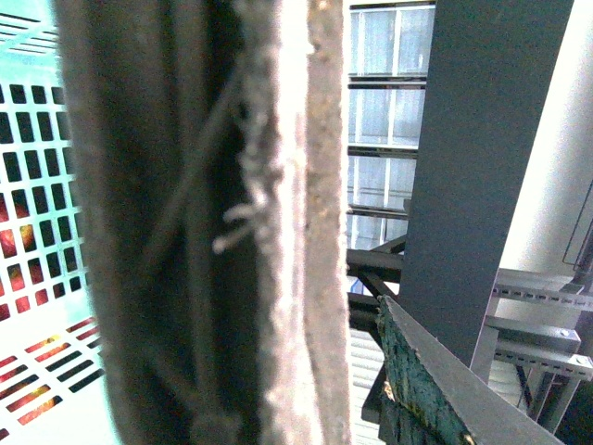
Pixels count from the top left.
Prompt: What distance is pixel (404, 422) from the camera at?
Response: 8.1 cm.

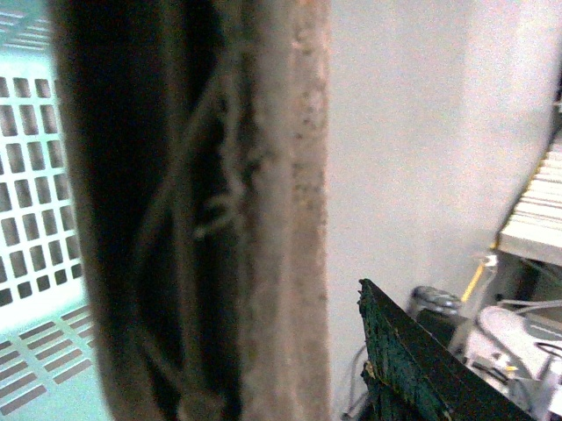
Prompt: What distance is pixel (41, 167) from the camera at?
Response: 27.8 cm.

